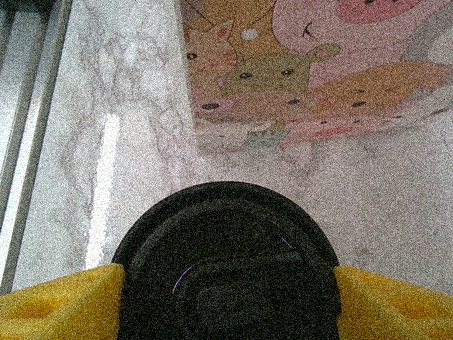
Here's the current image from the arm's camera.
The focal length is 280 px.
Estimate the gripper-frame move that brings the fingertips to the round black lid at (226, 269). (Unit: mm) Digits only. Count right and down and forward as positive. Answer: [0, 0, 4]
